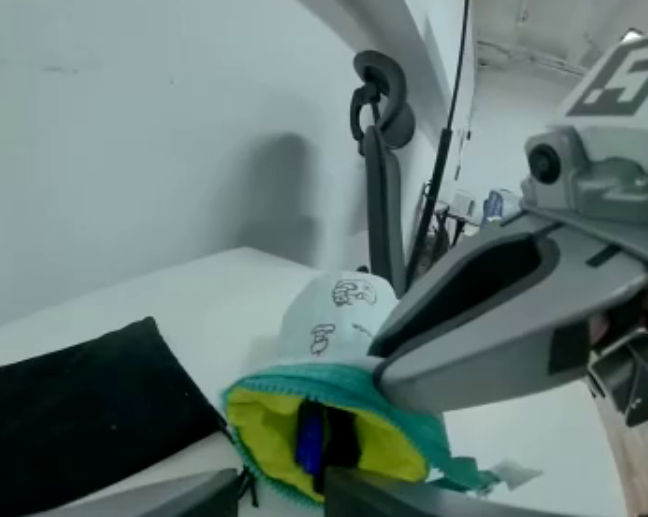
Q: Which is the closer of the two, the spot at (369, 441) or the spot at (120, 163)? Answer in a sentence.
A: Looking at the spot at (369, 441) and the spot at (120, 163), what sits nearer the lens is the spot at (369, 441).
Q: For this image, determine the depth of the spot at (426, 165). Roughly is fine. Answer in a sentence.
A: From the lens, the spot at (426, 165) is about 94 in away.
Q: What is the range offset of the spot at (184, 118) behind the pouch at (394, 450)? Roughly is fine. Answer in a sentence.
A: The distance from the camera to the spot at (184, 118) exceeds that to the pouch at (394, 450) by 13 in.
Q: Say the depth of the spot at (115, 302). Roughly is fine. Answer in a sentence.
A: The distance between the lens and the spot at (115, 302) is 11 in.
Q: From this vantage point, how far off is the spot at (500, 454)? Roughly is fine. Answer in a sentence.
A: Seen from the camera, the spot at (500, 454) lies at a depth of 7 in.
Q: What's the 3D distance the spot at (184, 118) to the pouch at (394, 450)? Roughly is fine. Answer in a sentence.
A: The real-world distance between the spot at (184, 118) and the pouch at (394, 450) is approximately 21 in.
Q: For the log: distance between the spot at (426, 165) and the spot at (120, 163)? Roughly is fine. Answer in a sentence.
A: A string stretched from the spot at (426, 165) to the spot at (120, 163) would measure 95 in.
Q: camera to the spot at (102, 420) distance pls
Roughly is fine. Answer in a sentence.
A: The camera's distance to the spot at (102, 420) comes out to 5 in.
